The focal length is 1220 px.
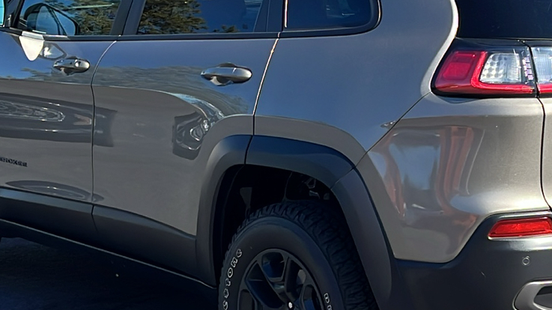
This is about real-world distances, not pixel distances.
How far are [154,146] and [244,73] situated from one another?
58 cm

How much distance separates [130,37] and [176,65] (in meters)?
0.42

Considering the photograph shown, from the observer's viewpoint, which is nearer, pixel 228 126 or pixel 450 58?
pixel 450 58

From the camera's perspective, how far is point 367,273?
3733 millimetres

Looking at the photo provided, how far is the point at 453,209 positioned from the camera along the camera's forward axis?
349cm

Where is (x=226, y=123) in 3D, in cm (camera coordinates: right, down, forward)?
(-17, -11, 422)

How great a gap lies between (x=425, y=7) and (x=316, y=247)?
823mm

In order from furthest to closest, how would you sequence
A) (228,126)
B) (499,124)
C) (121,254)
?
(121,254)
(228,126)
(499,124)

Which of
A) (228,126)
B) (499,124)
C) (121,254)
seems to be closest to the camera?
(499,124)

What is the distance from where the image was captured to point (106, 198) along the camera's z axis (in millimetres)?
4915

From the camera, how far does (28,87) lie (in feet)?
17.4

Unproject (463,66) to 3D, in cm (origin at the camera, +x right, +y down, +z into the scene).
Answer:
(55, -26, 352)

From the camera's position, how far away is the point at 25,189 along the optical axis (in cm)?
546

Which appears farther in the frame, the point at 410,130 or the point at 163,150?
the point at 163,150

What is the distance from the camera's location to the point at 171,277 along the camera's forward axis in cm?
471

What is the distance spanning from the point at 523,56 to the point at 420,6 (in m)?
0.39

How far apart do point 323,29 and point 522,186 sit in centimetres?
93

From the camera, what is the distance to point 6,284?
6.10m

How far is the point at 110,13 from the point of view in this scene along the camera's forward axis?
198 inches

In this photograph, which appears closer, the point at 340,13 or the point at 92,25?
the point at 340,13

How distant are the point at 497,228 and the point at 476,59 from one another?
0.49 metres

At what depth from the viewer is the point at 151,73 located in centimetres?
460

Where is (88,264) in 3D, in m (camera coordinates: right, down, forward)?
(-0.98, 0.58, 6.45)
